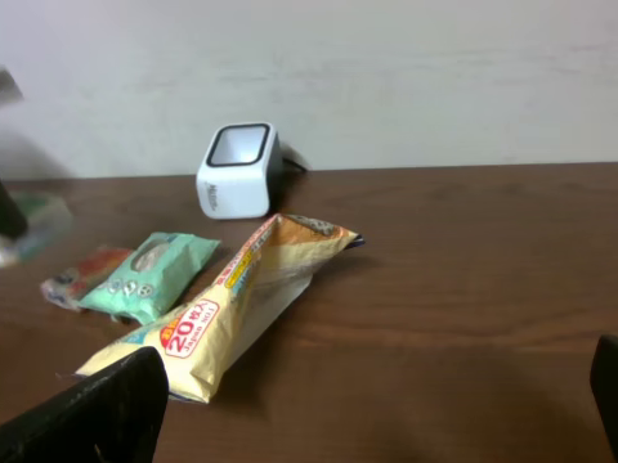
Prompt: Would cropping away the left half of the photo leave the teal packet at pixel (138, 291) in it?
1) no
2) yes
Response: 1) no

Prompt: If the teal packet at pixel (138, 291) slid sideways at a constant speed, which way, right or left, would get it out of the photo later?
1) left
2) right
Response: 2) right

